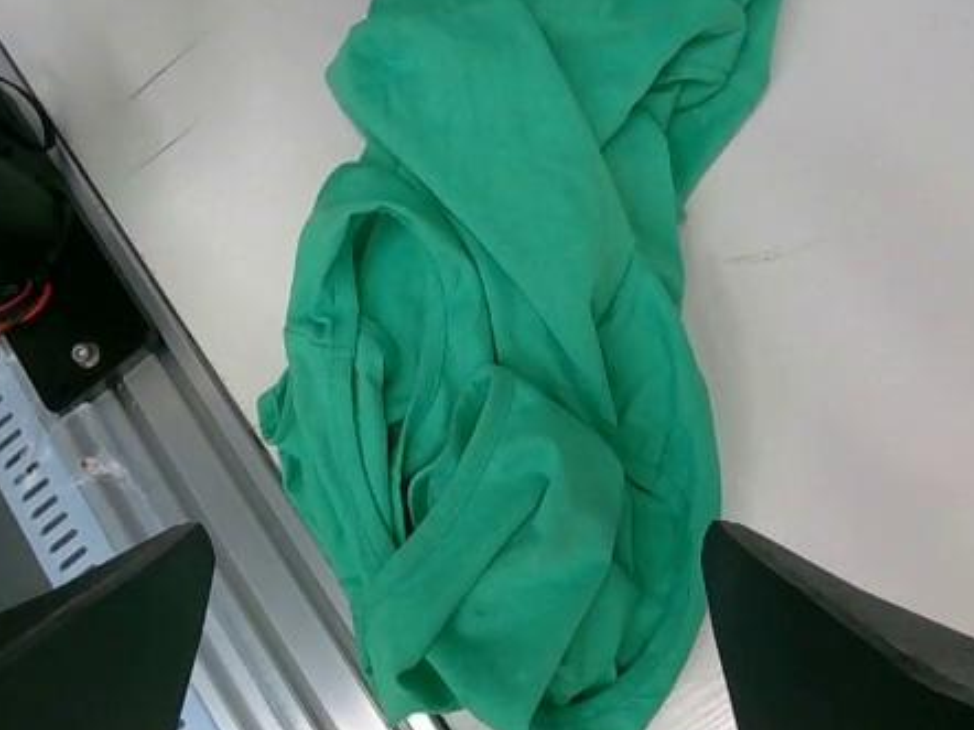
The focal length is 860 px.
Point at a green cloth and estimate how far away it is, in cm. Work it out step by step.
Pixel: (490, 424)
Opposite edges: (293, 289), (686, 340)
Size in pixels = sqrt((686 - 293)^2 + (340 - 289)^2) = 396 px
Actual size ≈ 16.9 cm
Depth = focal length * actual size / size in pixels = 860 * 16.9 / 396 = 36.7 cm
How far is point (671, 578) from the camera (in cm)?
36.7
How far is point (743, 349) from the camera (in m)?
0.379
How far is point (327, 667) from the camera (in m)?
0.397
